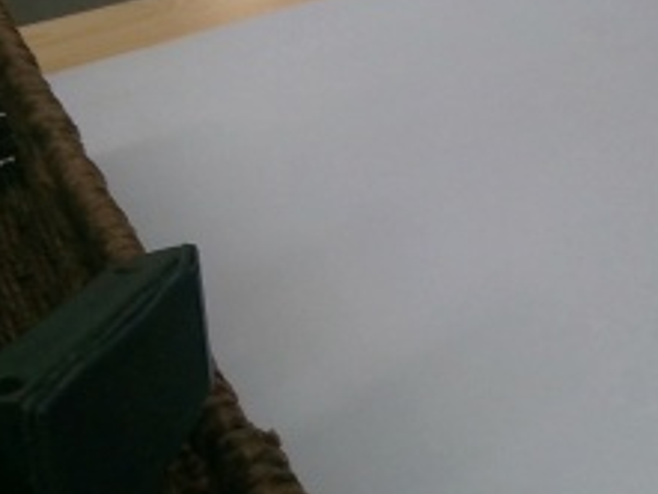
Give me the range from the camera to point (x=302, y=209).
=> 29.6 cm
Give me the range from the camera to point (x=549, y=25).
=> 39.9 cm
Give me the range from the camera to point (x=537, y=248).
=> 27.4 cm
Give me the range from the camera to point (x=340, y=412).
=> 22.8 cm
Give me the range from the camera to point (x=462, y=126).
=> 33.2 cm
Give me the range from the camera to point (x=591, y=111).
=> 33.8 cm
